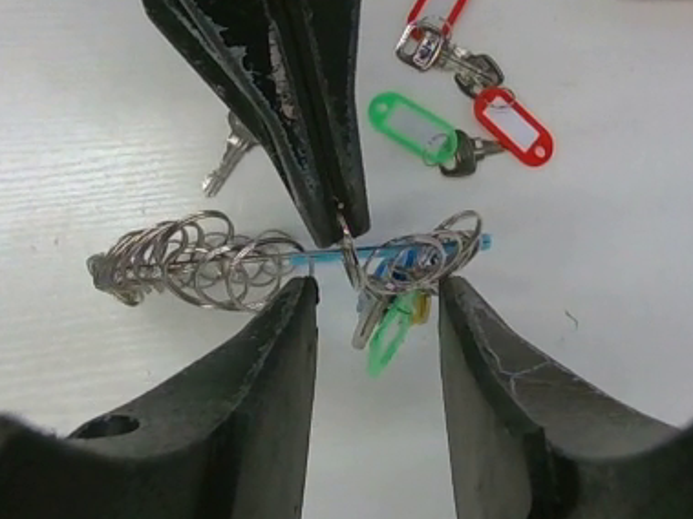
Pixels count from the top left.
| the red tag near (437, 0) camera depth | 0.360 meters |
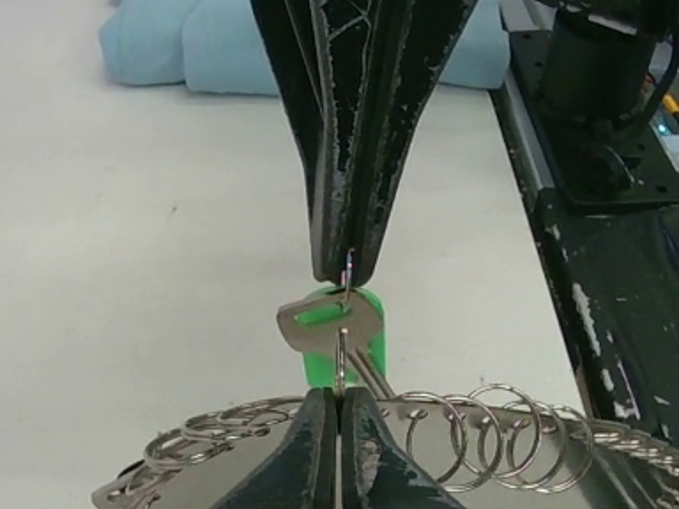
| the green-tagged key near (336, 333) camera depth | 0.162 meters |
